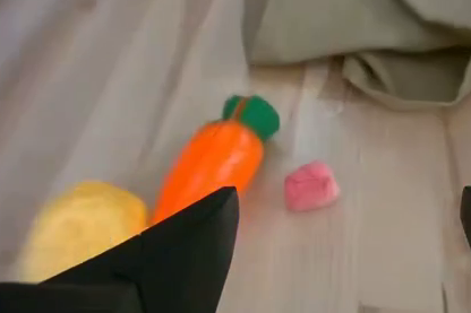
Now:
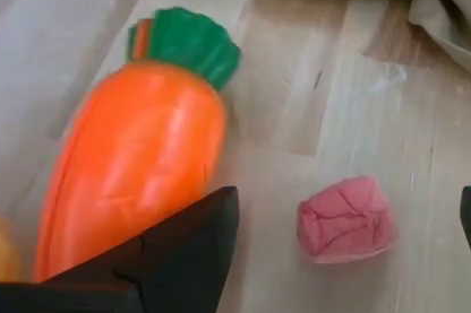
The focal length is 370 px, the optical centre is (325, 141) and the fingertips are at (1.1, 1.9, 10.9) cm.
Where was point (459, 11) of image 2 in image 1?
[371, 68]
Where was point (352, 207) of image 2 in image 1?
[312, 175]
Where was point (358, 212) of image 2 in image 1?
[315, 177]
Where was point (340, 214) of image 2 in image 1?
[306, 179]
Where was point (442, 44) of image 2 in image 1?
[362, 88]
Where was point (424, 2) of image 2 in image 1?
[350, 66]
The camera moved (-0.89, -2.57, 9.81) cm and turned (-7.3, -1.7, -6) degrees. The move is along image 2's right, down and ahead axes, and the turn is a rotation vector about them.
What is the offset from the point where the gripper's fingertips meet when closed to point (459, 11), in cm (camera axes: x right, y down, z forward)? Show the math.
Same point in image 1: (371, 68)
Lens distortion: small
Corrected for the turn = (371, 68) rotated by (7.3, 1.7, 6) degrees = (394, 23)
Disparity in x = 394 − 459 = -65 px
Pixels from centre = 394 − 325 = 69 px
Depth = (focal length × move right − pixels from centre × move ahead) ÷ disparity = (370 × (-0.89) − 69 × 9.81) ÷ (-65) = (-329.3 − 676.89) ÷ (-65) = -1006.19 ÷ (-65) = 15.5 cm
Right of the camera = (x − centre x) × depth ÷ focal length = (459 − 325) × 15.5 ÷ 370 = 5.6 cm
Down from the camera = (y − centre y) × depth ÷ focal length = (11 − 141) × 15.5 ÷ 370 = -5.4 cm
From the fingertips = (right, down, depth) − fingertips = (5.6, -5.4, 15.5) − (1.1, 1.9, 10.9) = (4.5, -7.3, 4.6) cm
If I closed now, would that point be between the fingertips? no
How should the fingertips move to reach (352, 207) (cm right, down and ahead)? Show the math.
Same point in image 1: (312, 175)
Lens distortion: small
Corrected for the turn = (312, 175) rotated by (7.3, 1.7, 6) degrees = (322, 127)
Disparity in y = 127 − 207 = -80 px
Pixels from centre = 127 − 141 = -14 px
Depth = (focal length × move down − pixels from centre × move ahead) ÷ disparity = (370 × (-2.57) − (-14) × 9.81) ÷ (-80) = (-950.9 − (-137.34)) ÷ (-80) = -813.56 ÷ (-80) = 10.2 cm
Right of the camera = (x − centre x) × depth ÷ focal length = (352 − 325) × 10.2 ÷ 370 = 0.7 cm
Down from the camera = (y − centre y) × depth ÷ focal length = (207 − 141) × 10.2 ÷ 370 = 1.8 cm
From the fingertips = (right, down, depth) − fingertips = (0.7, 1.8, 10.2) − (1.1, 1.9, 10.9) = (-0.4, -0.1, -0.7) cm
If I closed now, would that point be between the fingertips? yes
